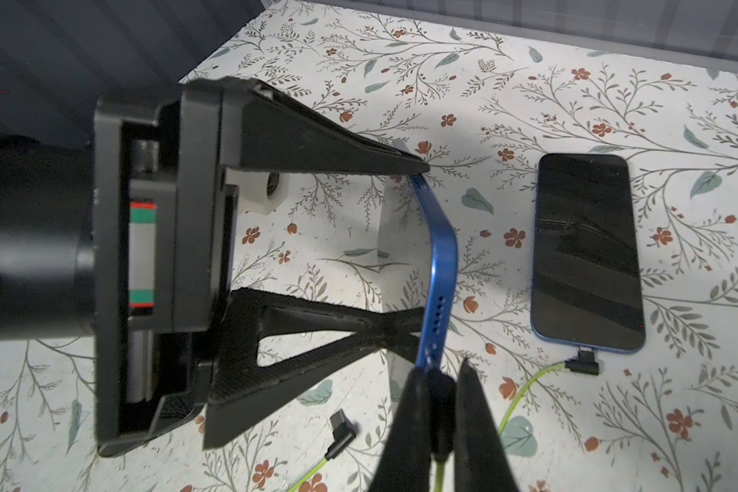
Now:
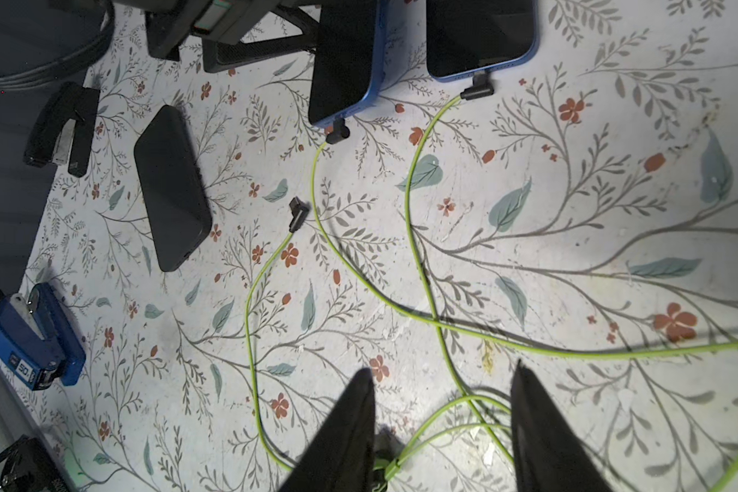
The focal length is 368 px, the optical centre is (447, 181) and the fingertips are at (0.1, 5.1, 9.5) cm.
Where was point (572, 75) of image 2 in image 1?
[677, 385]
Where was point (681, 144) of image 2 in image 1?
out of view
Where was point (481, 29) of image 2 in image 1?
[590, 305]
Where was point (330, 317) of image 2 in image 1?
out of view
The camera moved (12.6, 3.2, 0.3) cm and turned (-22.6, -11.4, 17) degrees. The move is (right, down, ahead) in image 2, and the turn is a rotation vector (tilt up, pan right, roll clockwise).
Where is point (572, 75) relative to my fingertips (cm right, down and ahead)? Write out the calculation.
Match in image 1: (677, 385)
Lens distortion: small
Without the rotation = (677, 385) rotated by (22.6, 11.4, -17) degrees = (797, 154)
Shift in x = 797 − 572 = 225 px
Pixels from centre = 797 − 447 = 350 px
Depth = (focal length × move right − pixels from centre × move ahead) / shift = (368 × 12.6 − 350 × 0.3) / 225 = (4636.8 − 105) / 225 = 4531.8 / 225 = 20.1 cm
Right of the camera ≈ 6.9 cm
Down from the camera ≈ -5.5 cm
From the fingertips = (right, down, depth) − fingertips = (6.9, -5.5, 20.1) − (0.1, 5.1, 9.5) = (6.8, -10.6, 10.6) cm
Between the fingers? no
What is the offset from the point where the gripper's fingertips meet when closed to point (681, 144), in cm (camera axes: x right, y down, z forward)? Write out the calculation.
Match in image 1: out of view, so can't triangulate
Estimated depth ≈ 17.3 cm
Right of the camera = (x − centre x) × depth / focal length = (681 − 447) × 17.3 / 368 = 11.0 cm
Down from the camera = (y − centre y) × depth / focal length = (144 − 181) × 17.3 / 368 = -1.7 cm
From the fingertips = (right, down, depth) − fingertips = (11.0, -1.7, 17.3) − (0.1, 5.1, 9.5) = (10.9, -6.8, 7.8) cm
Between the fingers? no
